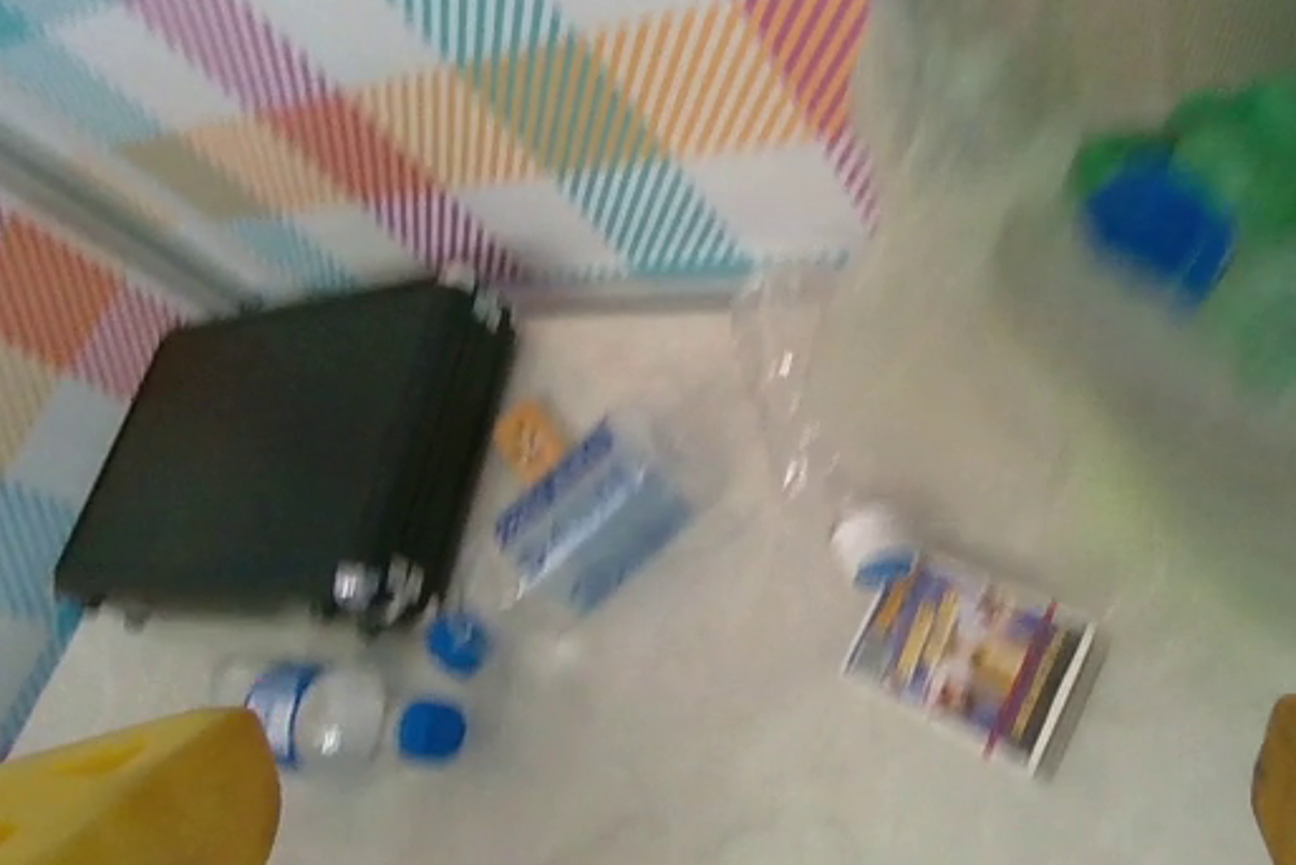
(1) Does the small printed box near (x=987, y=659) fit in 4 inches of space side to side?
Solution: Yes
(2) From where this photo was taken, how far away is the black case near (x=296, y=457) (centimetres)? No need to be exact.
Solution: 57 centimetres
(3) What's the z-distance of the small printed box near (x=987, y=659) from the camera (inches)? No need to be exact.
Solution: 15 inches
